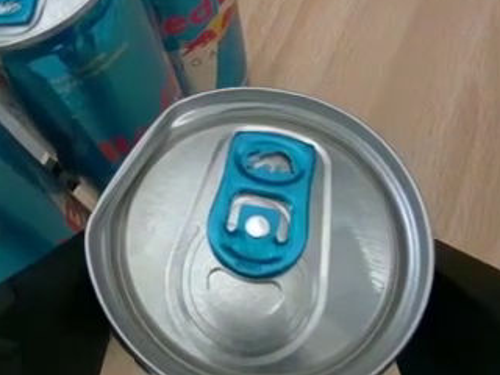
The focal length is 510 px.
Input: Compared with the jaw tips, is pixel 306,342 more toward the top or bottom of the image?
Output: bottom
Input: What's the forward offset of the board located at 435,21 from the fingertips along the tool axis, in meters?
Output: ~0.165 m
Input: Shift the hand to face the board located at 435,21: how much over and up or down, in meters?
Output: 0.113 m right and 0.030 m up
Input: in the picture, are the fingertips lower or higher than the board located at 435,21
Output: lower
